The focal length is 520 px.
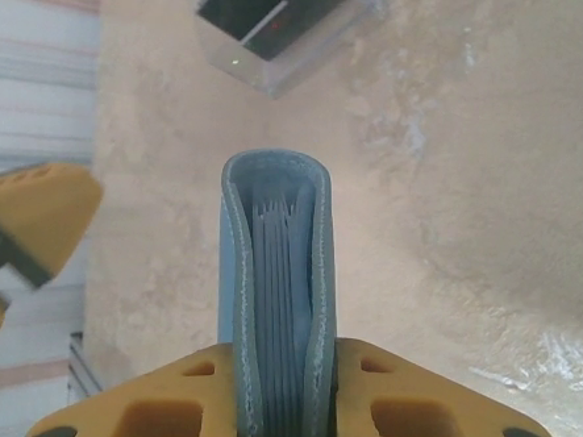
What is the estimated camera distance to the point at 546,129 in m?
0.189

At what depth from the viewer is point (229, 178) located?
0.359ft

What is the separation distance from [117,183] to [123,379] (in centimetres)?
21.6

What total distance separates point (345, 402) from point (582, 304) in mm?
144

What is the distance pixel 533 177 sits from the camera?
0.637 feet

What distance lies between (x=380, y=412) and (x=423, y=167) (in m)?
0.176

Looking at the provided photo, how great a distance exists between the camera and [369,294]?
26.6 cm

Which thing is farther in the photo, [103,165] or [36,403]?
[36,403]

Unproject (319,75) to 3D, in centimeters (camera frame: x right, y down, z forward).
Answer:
(1.6, -8.2, 29.4)

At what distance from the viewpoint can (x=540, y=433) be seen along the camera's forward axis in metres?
0.065

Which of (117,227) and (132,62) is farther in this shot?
(117,227)

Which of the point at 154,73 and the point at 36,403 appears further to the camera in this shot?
the point at 36,403

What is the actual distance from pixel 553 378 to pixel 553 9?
5.28 inches

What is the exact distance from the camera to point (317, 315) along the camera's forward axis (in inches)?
3.24

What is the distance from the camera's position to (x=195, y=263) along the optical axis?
42.6 centimetres

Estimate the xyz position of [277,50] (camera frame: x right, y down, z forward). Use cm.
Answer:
(-0.9, -10.0, 30.2)

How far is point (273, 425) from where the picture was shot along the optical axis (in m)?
0.076
